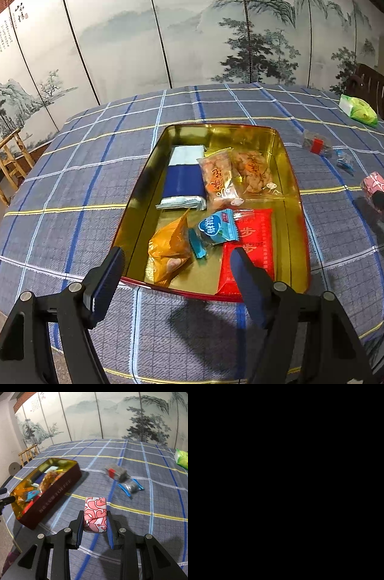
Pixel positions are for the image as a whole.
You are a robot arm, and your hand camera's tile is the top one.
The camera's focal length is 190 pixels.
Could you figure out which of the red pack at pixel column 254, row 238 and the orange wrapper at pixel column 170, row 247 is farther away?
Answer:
Looks like the red pack.
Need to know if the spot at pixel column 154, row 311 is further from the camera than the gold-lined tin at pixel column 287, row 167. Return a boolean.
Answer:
false
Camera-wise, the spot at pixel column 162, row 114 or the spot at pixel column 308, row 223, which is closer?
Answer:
The spot at pixel column 308, row 223 is in front.
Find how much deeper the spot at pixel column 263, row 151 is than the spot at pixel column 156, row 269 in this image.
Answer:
Depth difference is 128 mm.
